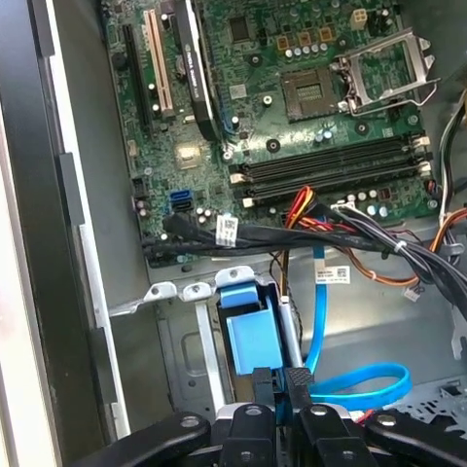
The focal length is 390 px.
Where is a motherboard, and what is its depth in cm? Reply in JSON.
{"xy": [253, 101], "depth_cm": 32.1}
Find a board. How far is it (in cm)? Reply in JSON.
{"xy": [171, 160], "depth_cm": 31.8}
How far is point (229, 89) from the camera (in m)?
0.323
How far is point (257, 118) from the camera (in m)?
0.320
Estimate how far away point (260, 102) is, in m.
0.321
